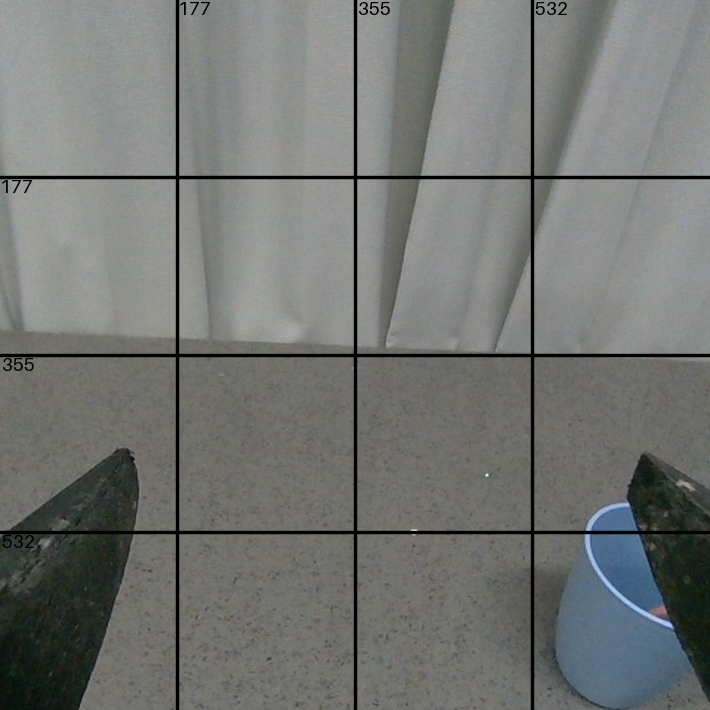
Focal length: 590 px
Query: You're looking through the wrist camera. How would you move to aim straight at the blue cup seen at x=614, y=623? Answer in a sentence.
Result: Move 5.5 inches to the right and 7.8 inches down to align with the blue cup seen at x=614, y=623.
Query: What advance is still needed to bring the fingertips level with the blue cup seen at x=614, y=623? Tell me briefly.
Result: 4.6 inches in the pointing direction.
